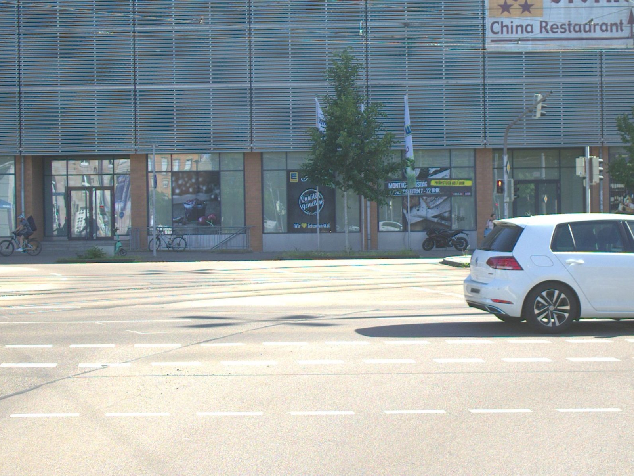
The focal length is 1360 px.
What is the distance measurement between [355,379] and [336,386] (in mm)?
542

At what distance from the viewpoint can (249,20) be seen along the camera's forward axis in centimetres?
6245

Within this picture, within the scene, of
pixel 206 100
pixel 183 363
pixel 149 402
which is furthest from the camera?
pixel 206 100

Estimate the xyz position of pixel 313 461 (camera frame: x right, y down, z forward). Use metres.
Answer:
(-0.02, 1.38, 8.45)

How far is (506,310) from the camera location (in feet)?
52.7

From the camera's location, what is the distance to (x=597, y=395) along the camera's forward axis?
11.4 m

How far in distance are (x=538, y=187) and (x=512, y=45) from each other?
283 inches

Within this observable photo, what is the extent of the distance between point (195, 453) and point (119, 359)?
17.4 feet

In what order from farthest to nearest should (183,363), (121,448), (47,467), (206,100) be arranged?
(206,100) > (183,363) > (121,448) > (47,467)

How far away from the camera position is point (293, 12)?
62440 millimetres

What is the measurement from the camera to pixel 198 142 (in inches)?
2467

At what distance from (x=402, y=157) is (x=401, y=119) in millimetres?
8220

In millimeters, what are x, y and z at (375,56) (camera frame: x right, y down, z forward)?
(2694, -8275, 62312)

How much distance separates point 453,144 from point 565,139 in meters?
5.09

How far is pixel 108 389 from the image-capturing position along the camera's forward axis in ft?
37.8

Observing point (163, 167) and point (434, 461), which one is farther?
point (163, 167)

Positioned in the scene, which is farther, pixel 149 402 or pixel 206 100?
pixel 206 100

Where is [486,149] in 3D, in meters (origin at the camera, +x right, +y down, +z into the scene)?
(7.82, -4.07, 62.85)

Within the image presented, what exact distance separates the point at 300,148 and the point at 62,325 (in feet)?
149

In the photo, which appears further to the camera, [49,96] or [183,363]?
[49,96]

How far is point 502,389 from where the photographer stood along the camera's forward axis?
11664mm

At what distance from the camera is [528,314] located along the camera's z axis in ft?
52.8

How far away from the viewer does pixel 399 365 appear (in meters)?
13.2
